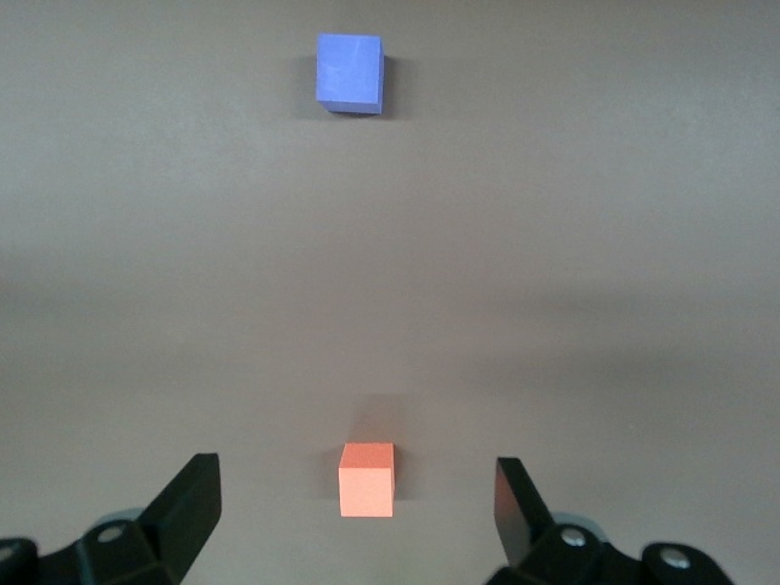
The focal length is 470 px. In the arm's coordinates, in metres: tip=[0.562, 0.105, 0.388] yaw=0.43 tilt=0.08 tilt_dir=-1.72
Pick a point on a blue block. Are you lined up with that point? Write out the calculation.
Blue block: pixel (350, 60)
Spot straight below the gripper: (395, 284)
Offset right in the picture ≈ -0.038 m
Offset up in the picture ≈ 0.226 m
Picture right, in the arm's axes = (cos(yaw), sin(yaw)) = (cos(0.43), sin(0.43)) = (0.909, 0.417)
Picture up, in the arm's axes = (-sin(yaw), cos(yaw)) = (-0.417, 0.909)
Move = offset right · picture right + offset up · picture up = -0.038 · (0.909, 0.417) + 0.226 · (-0.417, 0.909) = (-0.129, 0.190) m
Target = tip + move = (0.562, 0.105) + (-0.129, 0.190) = (0.433, 0.295) m
Distance to move = √((-0.129)² + 0.190²) = 0.230 m
Lined up (within 0.02 m)? 0.230 ≥ 0.02, so no
